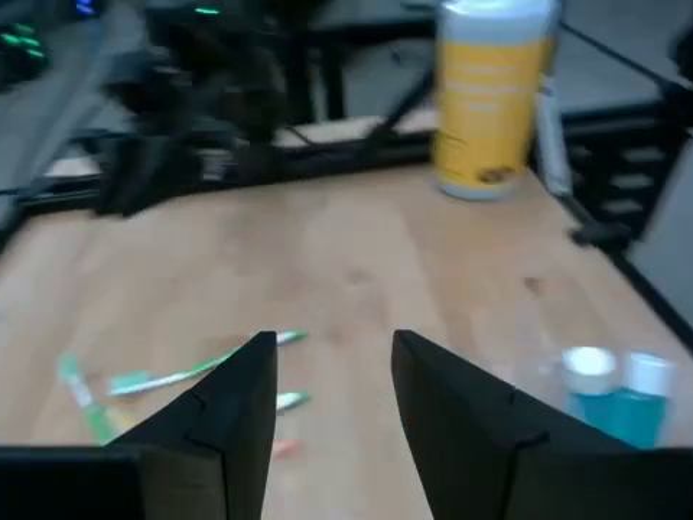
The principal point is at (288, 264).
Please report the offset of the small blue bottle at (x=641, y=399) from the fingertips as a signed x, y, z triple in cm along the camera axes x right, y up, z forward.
(20.2, -6.1, 16.7)
